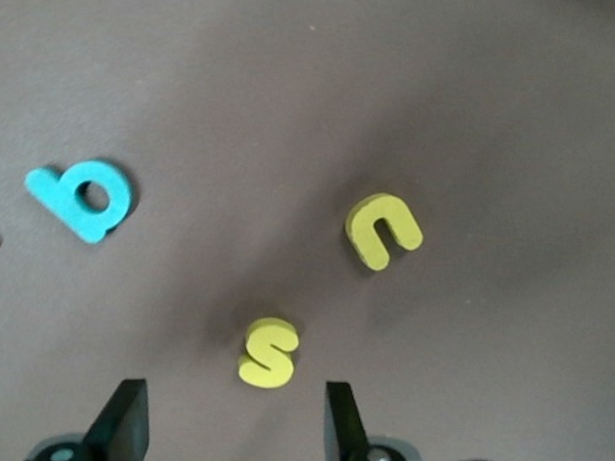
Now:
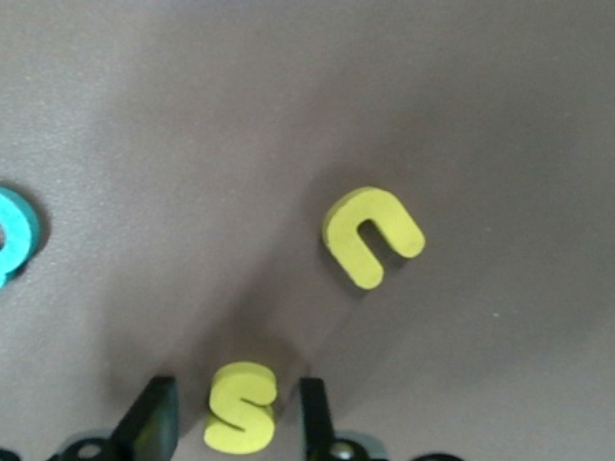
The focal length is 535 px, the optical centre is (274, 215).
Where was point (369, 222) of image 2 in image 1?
[382, 220]
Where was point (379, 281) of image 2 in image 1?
[385, 265]
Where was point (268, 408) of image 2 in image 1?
[290, 354]
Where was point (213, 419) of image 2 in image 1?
[248, 358]
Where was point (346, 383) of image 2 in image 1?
[349, 342]
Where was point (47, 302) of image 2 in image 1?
[129, 254]
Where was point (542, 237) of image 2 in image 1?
[510, 245]
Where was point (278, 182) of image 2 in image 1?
[317, 181]
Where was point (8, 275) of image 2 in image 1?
[107, 231]
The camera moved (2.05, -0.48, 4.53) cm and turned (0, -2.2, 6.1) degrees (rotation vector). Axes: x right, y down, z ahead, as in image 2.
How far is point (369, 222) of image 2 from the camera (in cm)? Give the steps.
Match in image 1: (382, 220)
Lens distortion: small
Without the rotation = (382, 220) rotated by (0, 2.2, -6.1) degrees = (403, 207)
Shift in x = 403 - 369 = 34 px
Pixels from centre = 403 - 274 = 129 px
Depth = (focal length * move right - pixels from centre * move ahead) / shift = (535 * 2.05 - 129 * 4.53) / 34 = (1096.75 - 584.37) / 34 = 512.38 / 34 = 15.1 cm
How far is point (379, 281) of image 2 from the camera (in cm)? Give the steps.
Match in image 1: (385, 265)
Lens distortion: small
Without the rotation = (385, 265) rotated by (0, 2.2, -6.1) degrees = (411, 252)
Shift in x = 411 - 379 = 32 px
Pixels from centre = 411 - 274 = 137 px
Depth = (focal length * move right - pixels from centre * move ahead) / shift = (535 * 2.05 - 137 * 4.53) / 32 = (1096.75 - 620.61) / 32 = 476.14 / 32 = 14.9 cm
